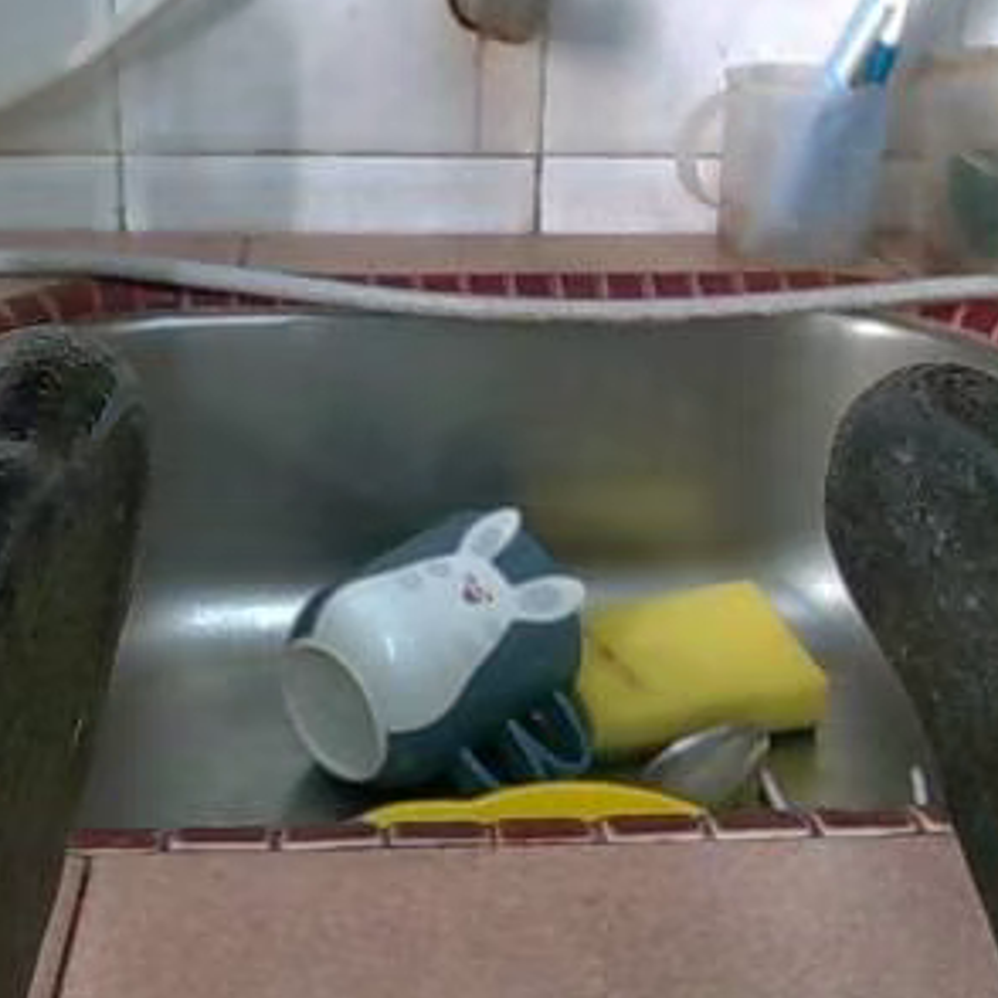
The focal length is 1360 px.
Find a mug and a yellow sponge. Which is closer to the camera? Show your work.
Mug: at (432, 667), depth ~ 47.7 cm
Yellow sponge: at (687, 660), depth ~ 53.6 cm
Comparison: 47.7 < 53.6
Closer: mug
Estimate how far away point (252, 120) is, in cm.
61.6
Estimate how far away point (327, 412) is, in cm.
56.4
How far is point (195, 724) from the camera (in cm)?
52.9
